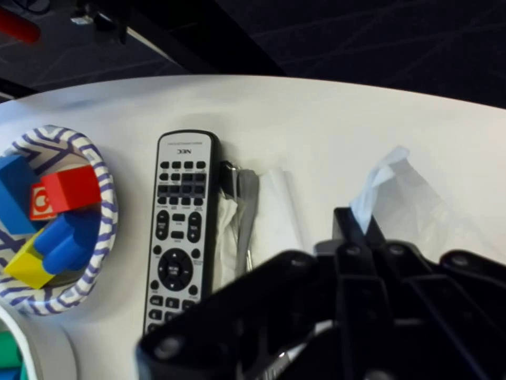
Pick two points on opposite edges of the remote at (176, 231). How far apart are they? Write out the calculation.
Physical size ≈ 4.8 cm
Opposite edges: (151, 230), (216, 235)
Size in pixels = sqrt((216 - 151)^2 + (235 - 230)^2) = 65 px
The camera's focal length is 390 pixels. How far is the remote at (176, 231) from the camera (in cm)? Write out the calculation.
Distance from the camera = focal length * physical size / size in pixels = 390 * 4.8 / 65 = 28.8 cm
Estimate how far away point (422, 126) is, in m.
0.238
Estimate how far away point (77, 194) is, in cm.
28.7
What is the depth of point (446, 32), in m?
0.921
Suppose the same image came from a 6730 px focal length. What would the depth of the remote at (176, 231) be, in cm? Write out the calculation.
Distance from the camera = focal length * physical size / size in pixels = 6730 * 4.8 / 65 = 497.0 cm
